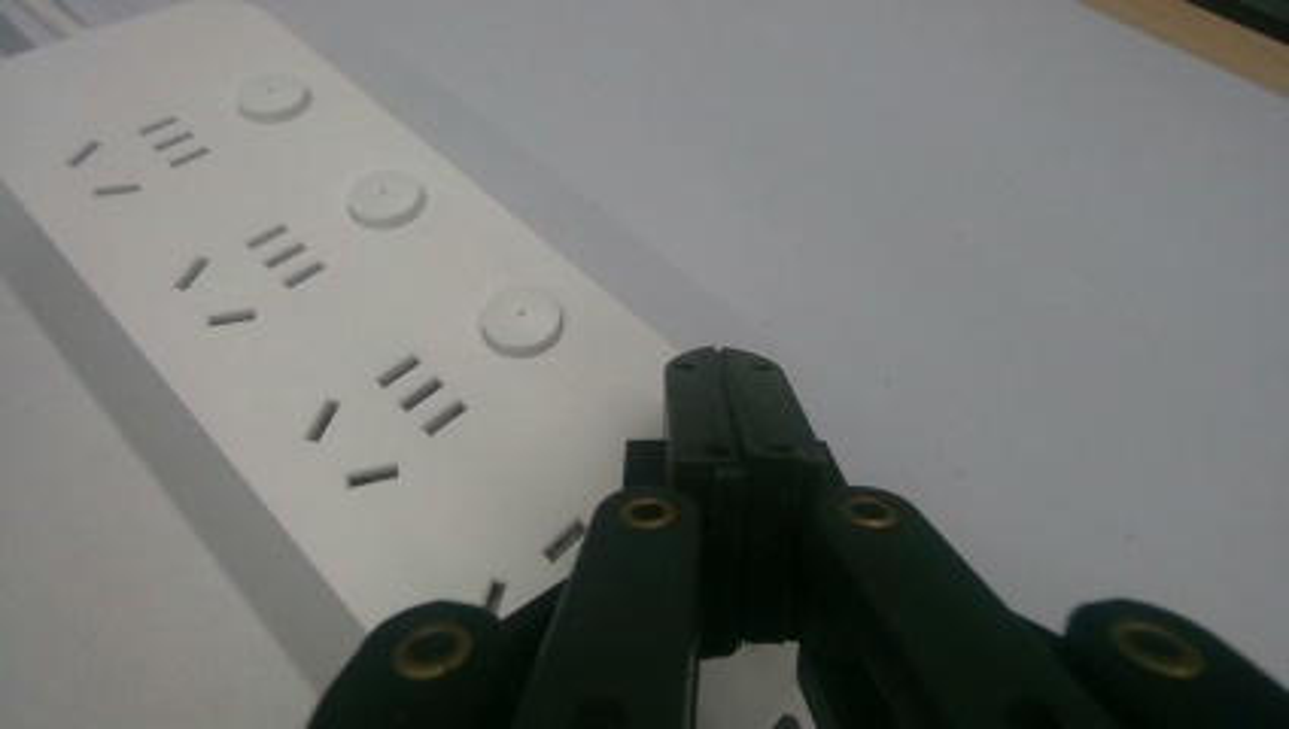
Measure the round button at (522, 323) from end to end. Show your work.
Real size ≈ 1.4 cm
Edges: (481, 323), (560, 323)
Size in the image = 560 − 481 = 79 px
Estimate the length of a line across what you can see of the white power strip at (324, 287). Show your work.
Real size ≈ 8.7 cm
Edges: (130, 436), (466, 180)
Size in the image = √((466 − 130)² + (436 − 180)²) = 422 px
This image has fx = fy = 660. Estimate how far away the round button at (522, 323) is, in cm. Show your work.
Distance = focal length × real size ÷ size in the image = 660 × 1.4 ÷ 79 = 11.7 cm
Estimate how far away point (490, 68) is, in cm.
21.1
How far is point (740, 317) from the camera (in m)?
0.167
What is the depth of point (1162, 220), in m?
0.204
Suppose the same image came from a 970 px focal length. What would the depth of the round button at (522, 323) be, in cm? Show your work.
Distance = focal length × real size ÷ size in the image = 970 × 1.4 ÷ 79 = 17.2 cm
